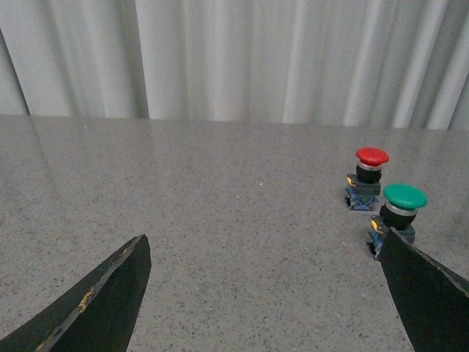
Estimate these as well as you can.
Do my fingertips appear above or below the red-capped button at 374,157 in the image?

below

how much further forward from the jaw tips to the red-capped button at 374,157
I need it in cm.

approx. 23.7 centimeters

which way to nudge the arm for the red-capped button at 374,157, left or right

right

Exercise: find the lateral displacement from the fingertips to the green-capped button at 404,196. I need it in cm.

right by 15.3 centimeters

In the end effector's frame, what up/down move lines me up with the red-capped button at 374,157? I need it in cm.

down by 8.0 centimeters

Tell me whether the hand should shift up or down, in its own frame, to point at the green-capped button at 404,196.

down

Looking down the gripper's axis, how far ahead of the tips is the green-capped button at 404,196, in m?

approx. 0.153 meters

